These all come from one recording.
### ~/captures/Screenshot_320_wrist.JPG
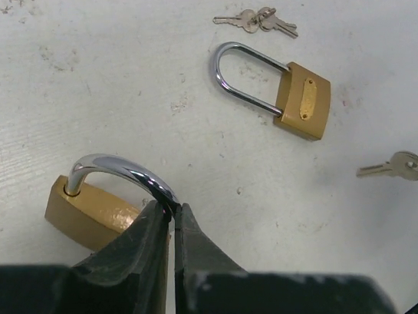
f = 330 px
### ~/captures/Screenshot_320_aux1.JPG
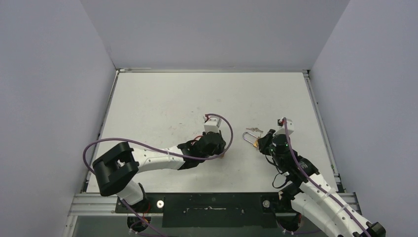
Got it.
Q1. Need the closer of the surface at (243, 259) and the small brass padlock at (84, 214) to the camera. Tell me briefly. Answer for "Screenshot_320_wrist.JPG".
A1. It's the small brass padlock at (84, 214).

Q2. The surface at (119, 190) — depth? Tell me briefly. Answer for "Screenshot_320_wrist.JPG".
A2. Its depth is about 221 millimetres.

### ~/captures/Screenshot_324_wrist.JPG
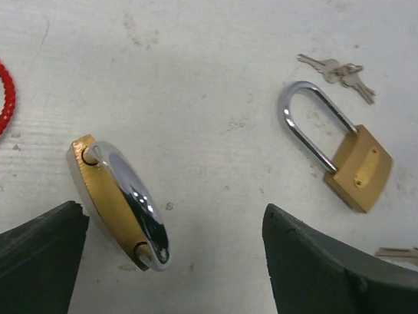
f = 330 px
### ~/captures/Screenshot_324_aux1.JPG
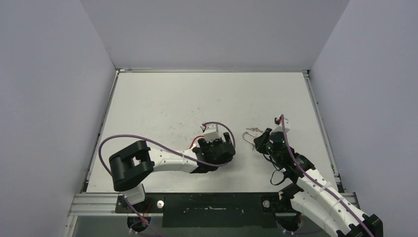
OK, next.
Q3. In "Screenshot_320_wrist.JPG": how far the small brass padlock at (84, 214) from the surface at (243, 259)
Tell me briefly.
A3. Looks like 144 millimetres.

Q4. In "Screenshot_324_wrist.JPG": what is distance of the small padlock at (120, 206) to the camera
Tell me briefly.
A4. Depth: 148 millimetres.

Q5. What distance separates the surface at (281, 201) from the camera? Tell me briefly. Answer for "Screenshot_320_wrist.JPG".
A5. I'd estimate 284 millimetres.

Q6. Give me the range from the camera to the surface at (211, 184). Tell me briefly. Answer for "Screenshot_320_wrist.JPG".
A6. It's roughly 255 millimetres from the lens.

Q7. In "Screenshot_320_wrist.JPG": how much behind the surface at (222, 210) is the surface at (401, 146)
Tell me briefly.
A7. Around 110 millimetres deeper.

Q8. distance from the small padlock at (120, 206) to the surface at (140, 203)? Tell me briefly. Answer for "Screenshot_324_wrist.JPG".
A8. It comes to 13 millimetres.

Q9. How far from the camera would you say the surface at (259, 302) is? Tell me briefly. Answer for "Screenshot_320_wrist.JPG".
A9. Around 31 millimetres.

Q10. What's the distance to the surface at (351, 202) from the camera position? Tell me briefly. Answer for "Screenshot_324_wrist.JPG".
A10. Close to 271 millimetres.

